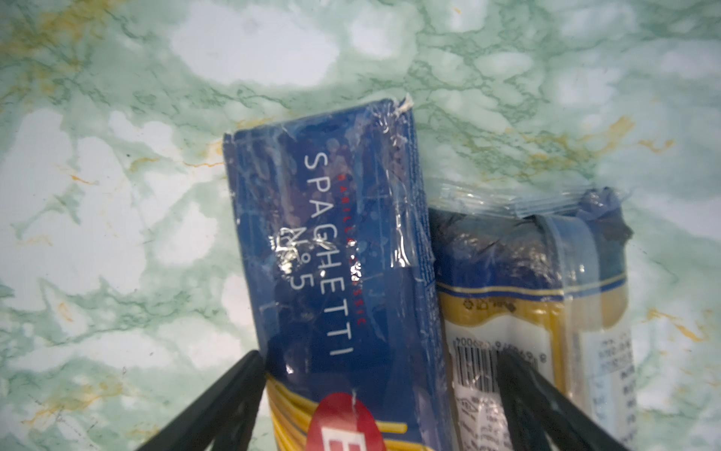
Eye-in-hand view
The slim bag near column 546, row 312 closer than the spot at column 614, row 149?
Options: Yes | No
Yes
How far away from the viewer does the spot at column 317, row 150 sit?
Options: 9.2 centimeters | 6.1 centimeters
9.2 centimeters
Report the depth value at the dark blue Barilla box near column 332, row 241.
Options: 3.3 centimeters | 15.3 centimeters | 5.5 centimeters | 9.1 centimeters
9.1 centimeters
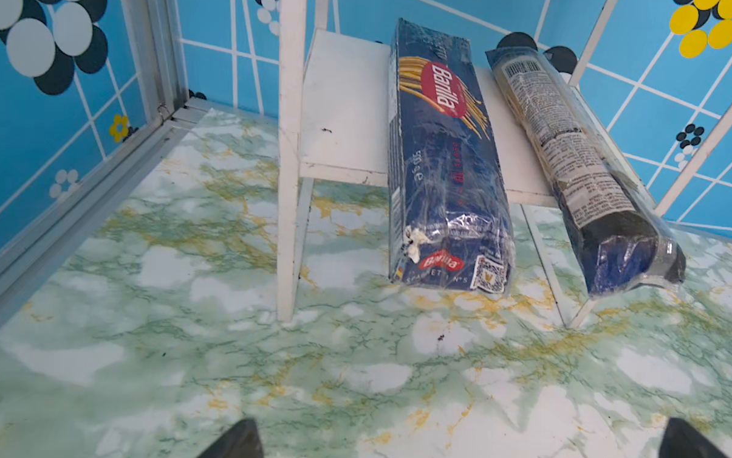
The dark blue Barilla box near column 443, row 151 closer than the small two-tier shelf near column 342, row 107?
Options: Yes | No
Yes
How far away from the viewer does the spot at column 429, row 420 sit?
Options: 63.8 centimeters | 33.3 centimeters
33.3 centimeters
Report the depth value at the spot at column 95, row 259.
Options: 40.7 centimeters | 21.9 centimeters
40.7 centimeters
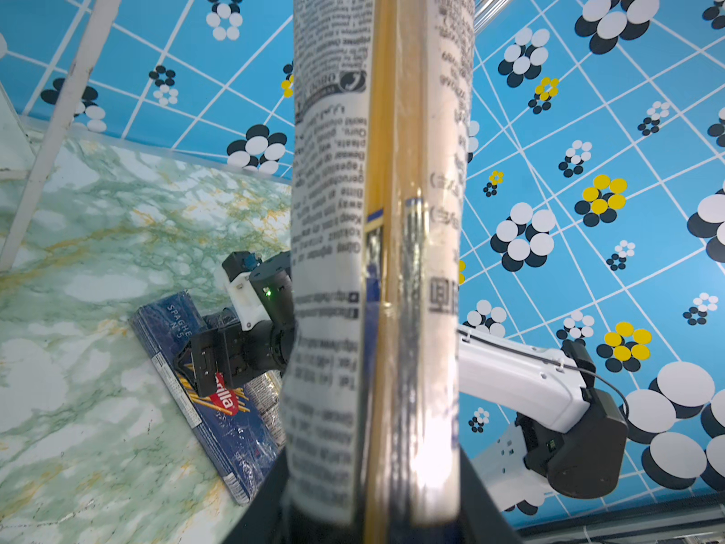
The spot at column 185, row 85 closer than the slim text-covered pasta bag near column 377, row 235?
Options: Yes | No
No
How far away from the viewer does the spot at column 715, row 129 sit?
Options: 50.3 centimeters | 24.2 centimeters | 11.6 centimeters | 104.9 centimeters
50.3 centimeters
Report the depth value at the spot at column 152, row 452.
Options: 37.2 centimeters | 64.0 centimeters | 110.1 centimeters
37.2 centimeters
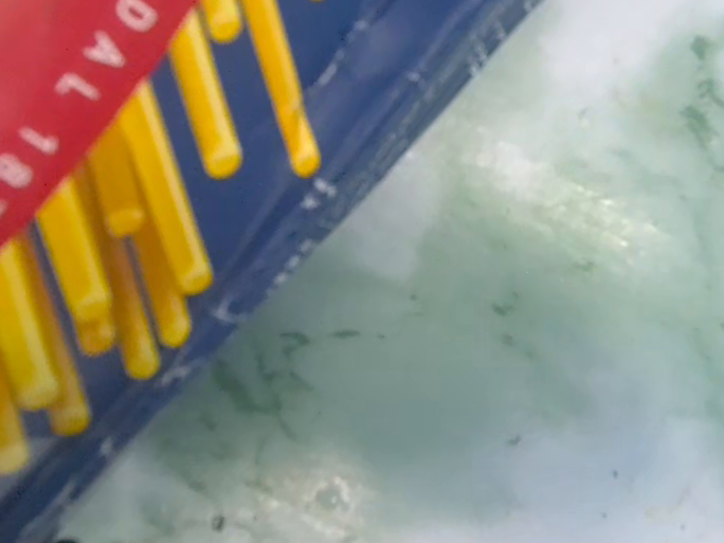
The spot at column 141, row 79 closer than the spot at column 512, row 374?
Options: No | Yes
Yes
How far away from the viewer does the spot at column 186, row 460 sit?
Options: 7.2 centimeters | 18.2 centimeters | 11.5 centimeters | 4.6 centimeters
11.5 centimeters
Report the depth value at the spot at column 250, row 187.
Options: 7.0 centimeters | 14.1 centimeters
7.0 centimeters
